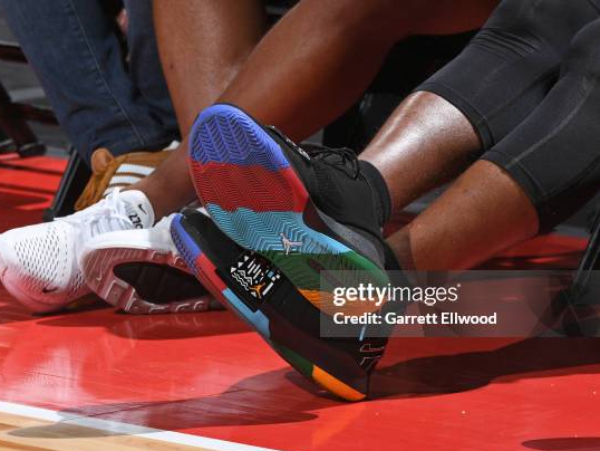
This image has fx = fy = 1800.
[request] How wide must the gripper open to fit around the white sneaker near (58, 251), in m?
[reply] 0.1
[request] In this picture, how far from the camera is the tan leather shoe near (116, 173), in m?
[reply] 2.5
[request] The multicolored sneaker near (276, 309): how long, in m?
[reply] 0.3
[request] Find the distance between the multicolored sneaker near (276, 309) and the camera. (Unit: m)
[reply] 1.9
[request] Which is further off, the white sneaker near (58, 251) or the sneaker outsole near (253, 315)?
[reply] white sneaker
